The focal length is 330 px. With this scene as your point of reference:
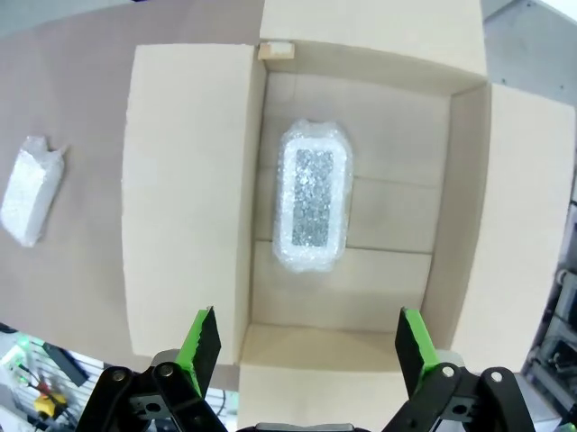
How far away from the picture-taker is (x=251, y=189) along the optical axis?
377 millimetres

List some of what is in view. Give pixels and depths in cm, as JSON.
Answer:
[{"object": "cardboard box", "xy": [190, 180], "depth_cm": 30.2}]

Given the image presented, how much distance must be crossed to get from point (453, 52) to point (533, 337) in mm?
351

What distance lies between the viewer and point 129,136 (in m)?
0.286

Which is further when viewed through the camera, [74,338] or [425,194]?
[74,338]

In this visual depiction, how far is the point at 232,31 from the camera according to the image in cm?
37.7

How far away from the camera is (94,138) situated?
1.346 feet

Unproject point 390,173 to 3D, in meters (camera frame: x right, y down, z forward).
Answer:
(0.132, -0.064, 0.404)

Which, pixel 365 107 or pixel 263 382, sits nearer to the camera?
pixel 263 382

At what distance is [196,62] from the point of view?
27.9cm

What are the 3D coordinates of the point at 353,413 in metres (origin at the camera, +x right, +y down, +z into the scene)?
(0.085, 0.249, 0.371)

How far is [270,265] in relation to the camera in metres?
0.434

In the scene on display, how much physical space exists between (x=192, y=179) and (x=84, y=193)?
251 millimetres

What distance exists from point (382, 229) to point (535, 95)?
261mm

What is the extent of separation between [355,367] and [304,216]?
0.195 m

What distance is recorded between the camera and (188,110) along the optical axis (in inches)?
11.32

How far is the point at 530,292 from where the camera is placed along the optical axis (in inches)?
11.99

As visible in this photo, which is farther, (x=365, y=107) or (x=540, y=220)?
(x=365, y=107)
